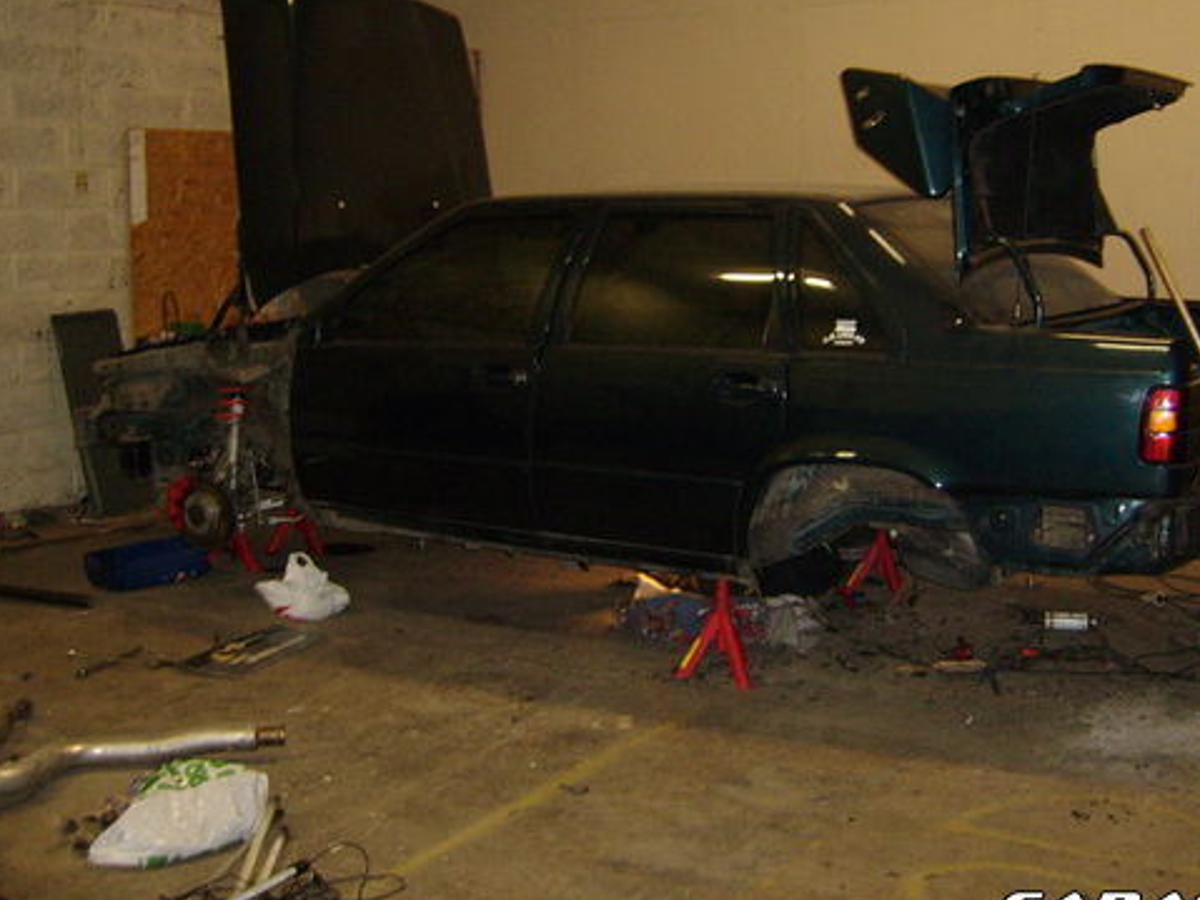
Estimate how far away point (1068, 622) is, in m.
5.629
